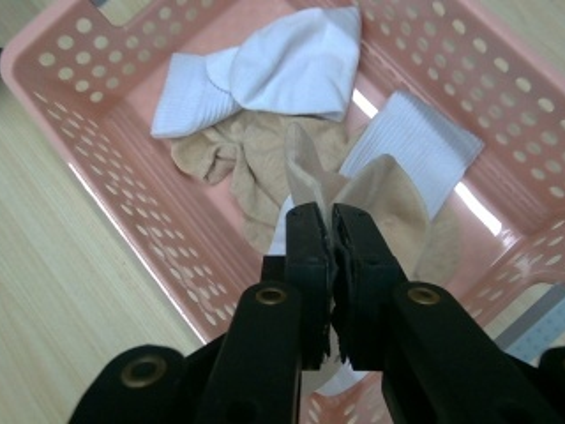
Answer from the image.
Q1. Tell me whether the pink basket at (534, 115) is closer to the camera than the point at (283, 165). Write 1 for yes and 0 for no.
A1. 1

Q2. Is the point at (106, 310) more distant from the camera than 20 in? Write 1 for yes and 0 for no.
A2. 0

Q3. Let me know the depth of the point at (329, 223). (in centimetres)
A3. 11.4 cm

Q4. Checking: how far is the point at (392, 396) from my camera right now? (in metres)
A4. 0.070 m

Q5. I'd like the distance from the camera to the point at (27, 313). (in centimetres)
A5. 28.3 cm

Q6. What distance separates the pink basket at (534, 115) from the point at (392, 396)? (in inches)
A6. 7.6 in

